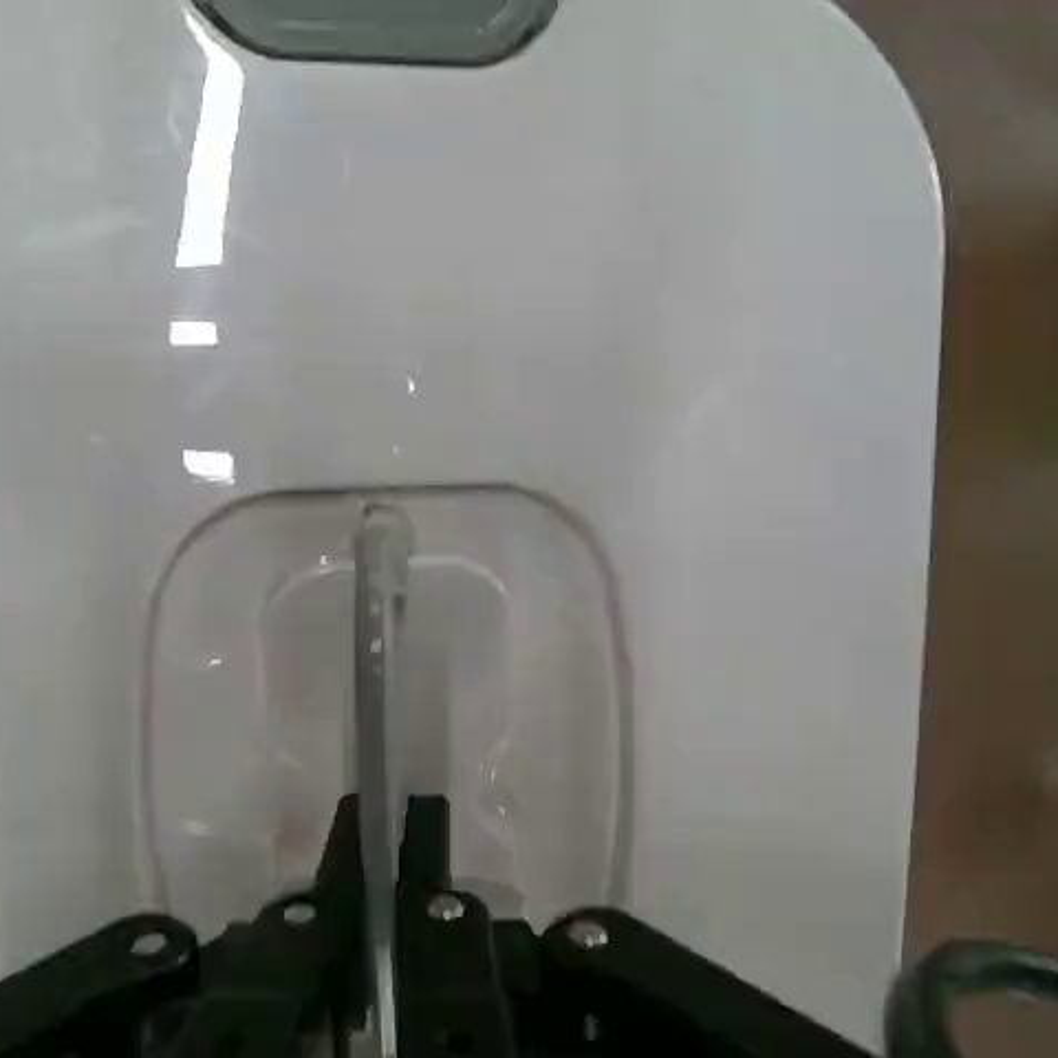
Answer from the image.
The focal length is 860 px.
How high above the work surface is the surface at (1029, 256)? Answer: Measured up from the work surface, the surface at (1029, 256) is at 0.0 in.
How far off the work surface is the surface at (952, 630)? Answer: Measured up from the work surface, the surface at (952, 630) is at 0.0 in.
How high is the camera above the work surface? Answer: The lens's height over the work surface is 17.7 in.
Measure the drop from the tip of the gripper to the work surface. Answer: The fingertips are 12.3 in off the work surface.
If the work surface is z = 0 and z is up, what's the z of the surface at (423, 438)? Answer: Measured up from the work surface, the surface at (423, 438) is at 11.7 in.
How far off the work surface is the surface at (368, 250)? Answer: The surface at (368, 250) is 11.5 in above the work surface.
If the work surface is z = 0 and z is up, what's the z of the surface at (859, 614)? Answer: Measured up from the work surface, the surface at (859, 614) is at 12.1 in.
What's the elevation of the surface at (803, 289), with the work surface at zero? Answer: Relative to the work surface, the height of the surface at (803, 289) is 11.8 in.
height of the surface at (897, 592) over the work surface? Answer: Relative to the work surface, the height of the surface at (897, 592) is 12.1 in.
